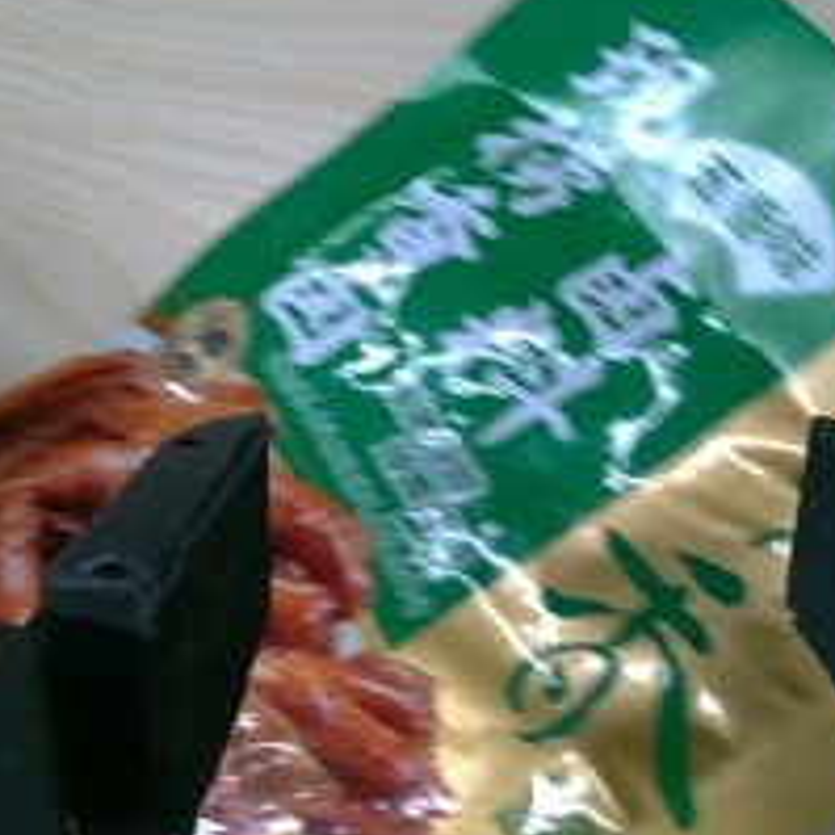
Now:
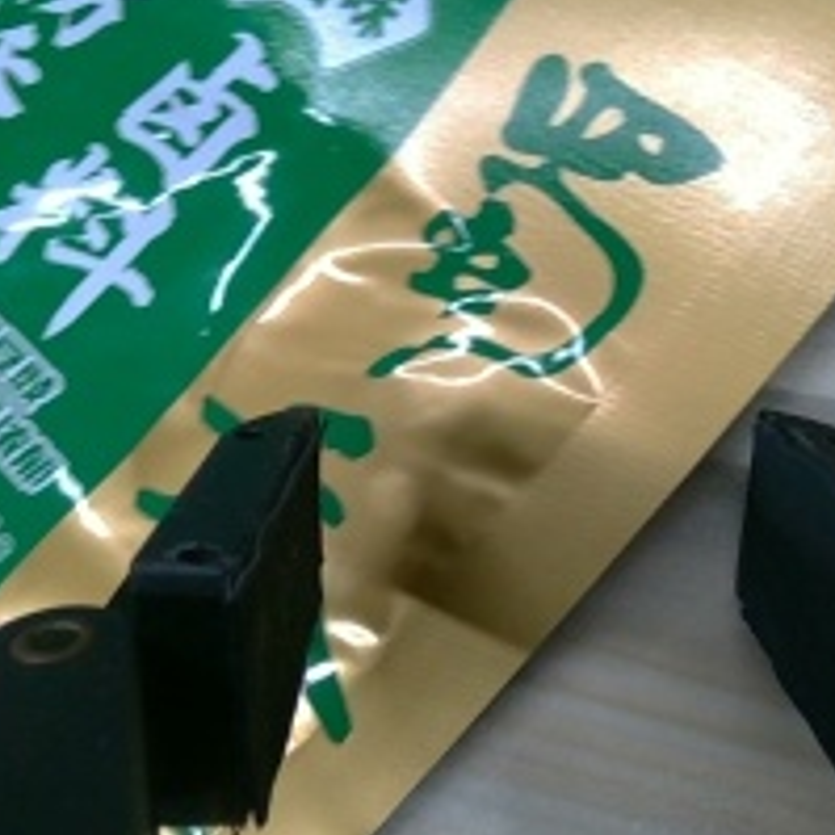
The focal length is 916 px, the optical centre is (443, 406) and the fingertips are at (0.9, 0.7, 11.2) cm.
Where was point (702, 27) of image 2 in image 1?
out of view
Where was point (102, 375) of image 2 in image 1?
[522, 488]
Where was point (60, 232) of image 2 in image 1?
[501, 364]
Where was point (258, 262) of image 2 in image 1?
[665, 431]
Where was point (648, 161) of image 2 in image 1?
out of view
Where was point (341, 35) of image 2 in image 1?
[759, 270]
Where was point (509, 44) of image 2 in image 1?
out of view
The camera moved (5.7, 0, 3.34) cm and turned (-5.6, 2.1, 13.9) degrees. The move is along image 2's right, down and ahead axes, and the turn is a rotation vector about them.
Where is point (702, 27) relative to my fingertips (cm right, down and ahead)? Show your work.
Same point in image 1: out of view, so can't triangulate
Estimated depth: about 11.5 cm
Right of the camera = (x - centre x) * depth / focal length = (702 - 443) * 11.5 / 916 = 3.3 cm
Down from the camera = (y - centre y) * depth / focal length = (27 - 406) * 11.5 / 916 = -4.8 cm
From the fingertips = (right, down, depth) - fingertips = (3.3, -4.8, 11.5) - (0.9, 0.7, 11.2) = (2.4, -5.5, 0.3) cm
Would the fingertips close on that exact spot? no
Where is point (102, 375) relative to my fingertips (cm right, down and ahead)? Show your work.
Same point in image 1: (522, 488)
Lens distortion: small
With the camera's turn undone = (522, 488) rotated by (5.6, -2.1, -13.9) degrees = (495, 382)
Disparity in x = 495 - 102 = 393 px
Pixels from centre = 495 - 443 = 52 px
Depth = (focal length * move right - pixels from centre * move ahead) / disparity = (916 * 5.7 - 52 * 3.34) / 393 = (5221.2 - 173.68) / 393 = 5047.52 / 393 = 12.8 cm
Right of the camera = (x - centre x) * depth / focal length = (102 - 443) * 12.8 / 916 = -4.8 cm
Down from the camera = (y - centre y) * depth / focal length = (375 - 406) * 12.8 / 916 = -0.4 cm
From the fingertips = (right, down, depth) - fingertips = (-4.8, -0.4, 12.8) - (0.9, 0.7, 11.2) = (-5.7, -1.1, 1.6) cm
Would the fingertips close on that exact spot? no
